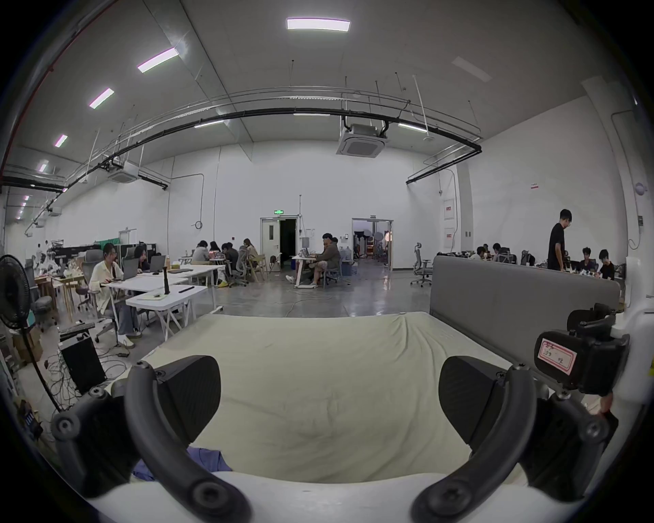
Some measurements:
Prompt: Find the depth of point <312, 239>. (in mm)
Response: About 7293 millimetres.

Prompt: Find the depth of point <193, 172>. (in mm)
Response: About 6577 millimetres.

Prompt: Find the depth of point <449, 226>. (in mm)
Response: About 7198 millimetres.

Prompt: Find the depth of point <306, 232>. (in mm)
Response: About 7242 millimetres.

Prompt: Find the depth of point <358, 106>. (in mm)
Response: About 4287 millimetres.

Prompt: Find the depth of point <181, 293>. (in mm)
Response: About 1182 millimetres.

